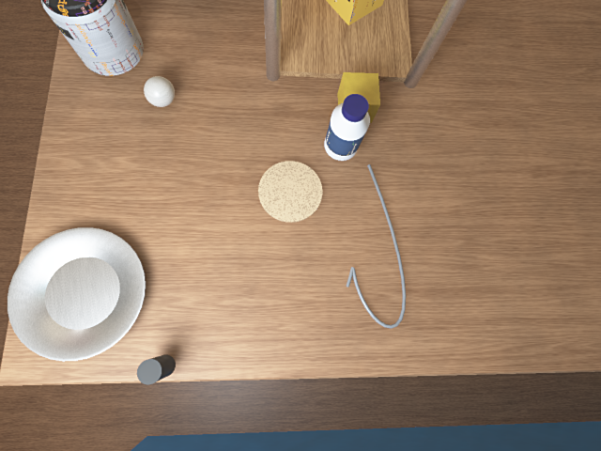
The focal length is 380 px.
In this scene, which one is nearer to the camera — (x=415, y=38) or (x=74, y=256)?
(x=74, y=256)

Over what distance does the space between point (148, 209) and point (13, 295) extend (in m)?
0.179

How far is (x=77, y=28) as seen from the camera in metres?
0.449

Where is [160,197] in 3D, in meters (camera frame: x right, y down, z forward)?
(-0.186, -0.037, 0.501)

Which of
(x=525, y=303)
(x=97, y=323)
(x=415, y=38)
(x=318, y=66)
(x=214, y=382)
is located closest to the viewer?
(x=97, y=323)

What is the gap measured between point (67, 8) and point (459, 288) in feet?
1.898

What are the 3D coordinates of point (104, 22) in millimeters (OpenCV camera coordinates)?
(-236, -245, 455)

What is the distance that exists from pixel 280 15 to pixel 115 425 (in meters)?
1.035

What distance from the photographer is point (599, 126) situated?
0.574 metres

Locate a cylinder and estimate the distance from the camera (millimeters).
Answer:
(156, 369), 395 millimeters

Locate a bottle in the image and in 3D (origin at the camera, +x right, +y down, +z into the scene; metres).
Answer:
(347, 127), at (0.057, -0.118, 0.455)

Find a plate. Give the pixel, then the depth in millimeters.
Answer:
(76,294), 459 millimeters

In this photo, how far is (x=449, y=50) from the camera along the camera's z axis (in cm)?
59.1

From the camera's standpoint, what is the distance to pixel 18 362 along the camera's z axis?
0.440 meters

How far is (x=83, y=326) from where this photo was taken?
0.451 m

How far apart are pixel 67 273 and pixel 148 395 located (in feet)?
2.202

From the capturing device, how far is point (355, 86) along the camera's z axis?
507 millimetres

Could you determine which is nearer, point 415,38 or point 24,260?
point 24,260

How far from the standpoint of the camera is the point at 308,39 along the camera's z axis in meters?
0.566

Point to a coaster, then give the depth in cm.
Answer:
(290,191), 51.1 cm

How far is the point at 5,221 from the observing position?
1.089m
